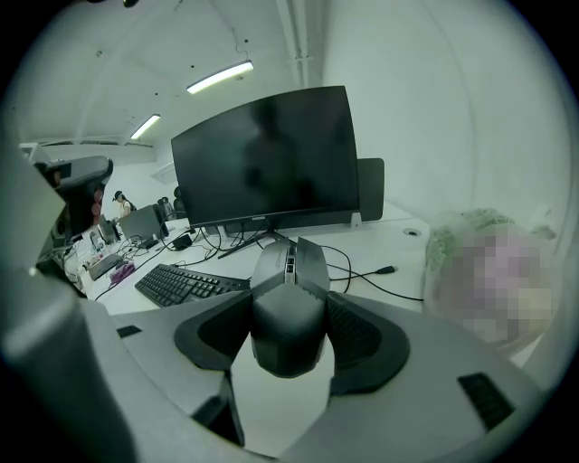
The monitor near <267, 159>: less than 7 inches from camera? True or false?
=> false
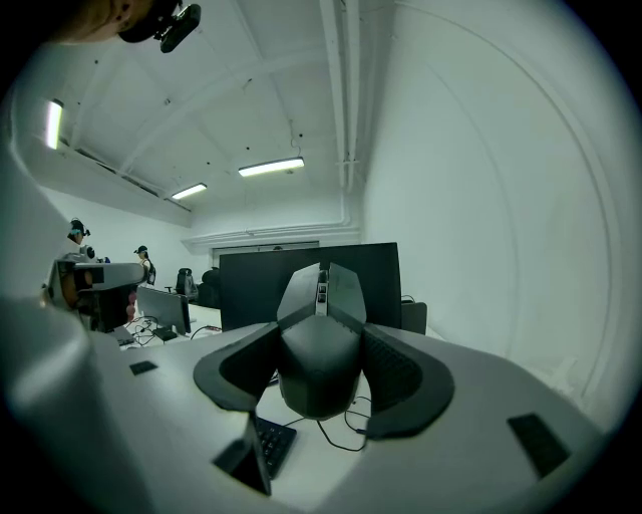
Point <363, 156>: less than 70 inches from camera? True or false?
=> false
